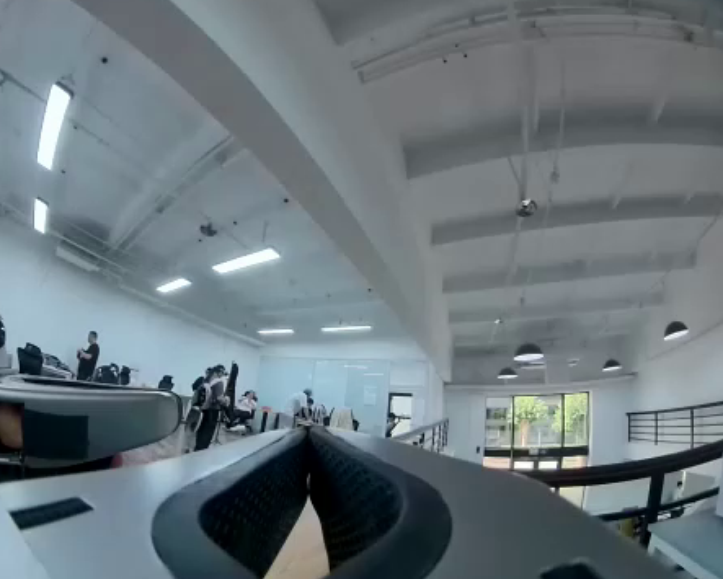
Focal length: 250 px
Query: If I'm looking through this camera, how far away is the spot at pixel column 234, row 289? Tell me briefly.
Result: 5.70 metres, roughly.
Query: How far from the camera would you say the spot at pixel column 464, row 341 is? Tell me briefly.
Result: 6.65 metres from the camera.
Query: Estimate depth: the spot at pixel column 227, row 144. Answer in a sentence.
Result: The camera is 2.04 metres from the spot at pixel column 227, row 144.
Query: How far is the spot at pixel column 430, row 253 from where the picture was taken? Tell me briefly.
Result: 3.92 metres.
